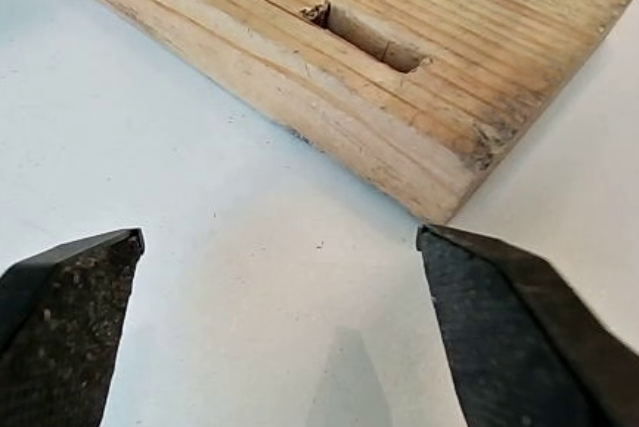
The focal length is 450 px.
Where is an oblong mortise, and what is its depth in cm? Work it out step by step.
Position in the image: (357, 27)
Edges: (317, 5), (421, 64)
Size in the image = sqrt((421 - 317)^2 + (64 - 5)^2) = 120 px
Physical size ≈ 4.0 cm
Distance from the camera = focal length * physical size / size in the image = 450 * 4.0 / 120 = 15.0 cm
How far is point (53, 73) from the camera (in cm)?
16.7
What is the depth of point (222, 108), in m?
0.162
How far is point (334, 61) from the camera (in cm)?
13.2
